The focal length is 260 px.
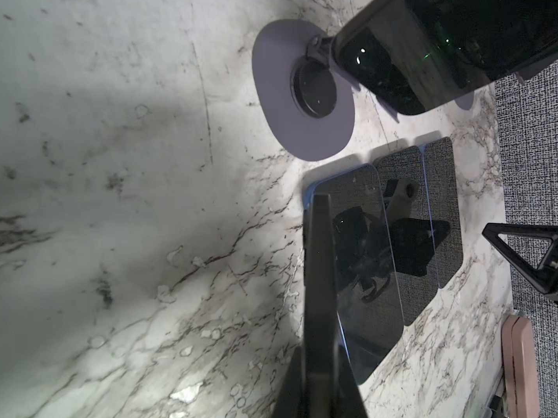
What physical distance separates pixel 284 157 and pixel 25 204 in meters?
0.111

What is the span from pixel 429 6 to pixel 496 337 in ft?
1.615

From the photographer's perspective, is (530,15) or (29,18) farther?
(29,18)

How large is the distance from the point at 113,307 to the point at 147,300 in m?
0.012

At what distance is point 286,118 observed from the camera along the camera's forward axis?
0.531 feet

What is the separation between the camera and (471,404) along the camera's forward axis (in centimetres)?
31.9

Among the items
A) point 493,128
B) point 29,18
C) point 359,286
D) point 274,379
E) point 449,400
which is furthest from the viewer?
point 493,128

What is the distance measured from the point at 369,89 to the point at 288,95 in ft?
0.174

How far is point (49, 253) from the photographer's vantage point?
10.6 centimetres

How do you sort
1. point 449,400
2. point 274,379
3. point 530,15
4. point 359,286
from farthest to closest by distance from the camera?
1. point 449,400
2. point 359,286
3. point 274,379
4. point 530,15

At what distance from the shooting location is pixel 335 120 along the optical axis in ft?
0.606

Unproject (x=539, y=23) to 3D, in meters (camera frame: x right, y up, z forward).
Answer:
(0.097, 0.065, 0.086)

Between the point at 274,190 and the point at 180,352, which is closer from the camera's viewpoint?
the point at 180,352

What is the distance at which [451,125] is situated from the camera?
29.3 cm

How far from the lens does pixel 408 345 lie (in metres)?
0.234

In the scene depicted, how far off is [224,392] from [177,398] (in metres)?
0.023

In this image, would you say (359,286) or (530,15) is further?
(359,286)

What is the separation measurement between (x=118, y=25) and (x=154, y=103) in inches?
1.16

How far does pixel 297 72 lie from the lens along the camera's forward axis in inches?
6.37

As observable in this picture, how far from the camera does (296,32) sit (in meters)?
0.167

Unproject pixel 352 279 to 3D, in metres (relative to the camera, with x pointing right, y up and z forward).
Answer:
(0.053, -0.047, 0.180)

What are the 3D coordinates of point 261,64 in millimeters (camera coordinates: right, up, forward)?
(-8, 77, 154)

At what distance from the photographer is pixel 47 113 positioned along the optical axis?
10.7 centimetres
